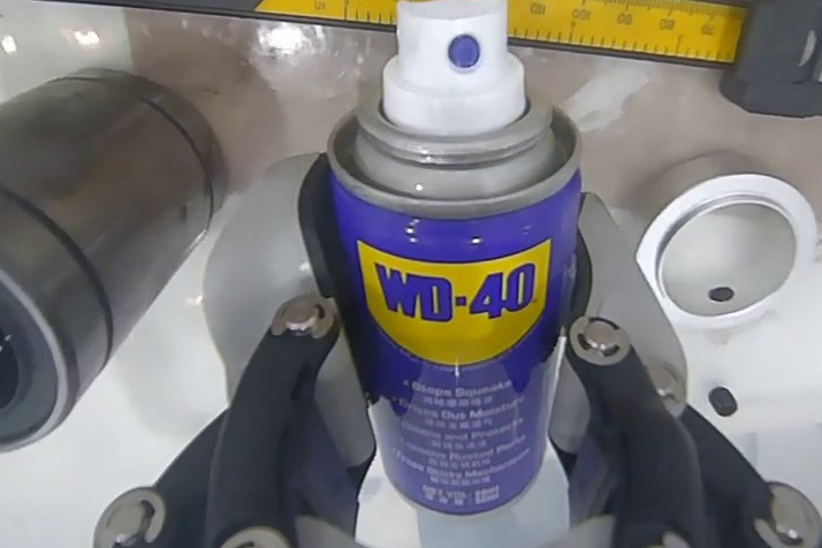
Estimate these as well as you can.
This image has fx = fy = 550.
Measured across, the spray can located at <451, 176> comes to 1.6 inches.
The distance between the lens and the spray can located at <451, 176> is 3.4 inches.
